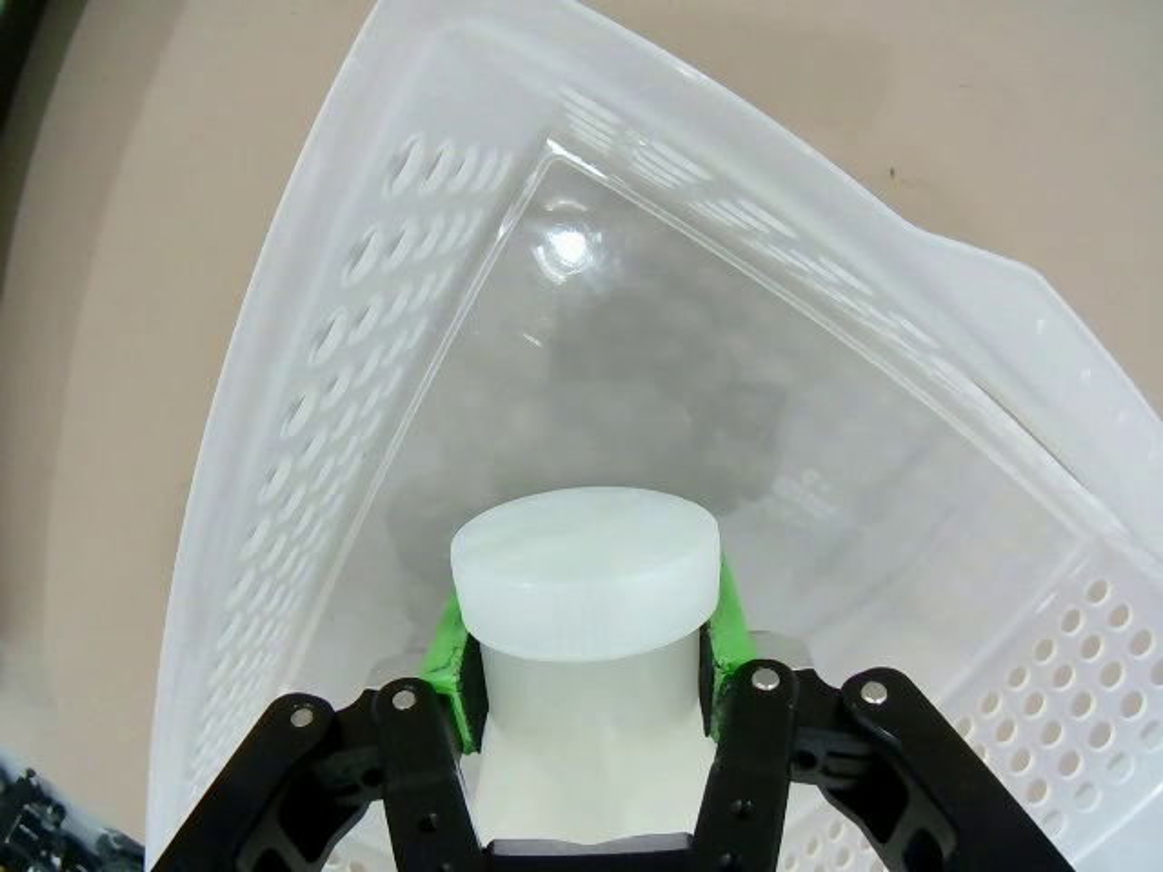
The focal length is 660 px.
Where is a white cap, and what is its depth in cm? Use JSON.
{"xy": [584, 573], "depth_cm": 11.1}
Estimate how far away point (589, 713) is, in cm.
11.3
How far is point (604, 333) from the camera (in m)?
0.138
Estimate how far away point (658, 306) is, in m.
0.134
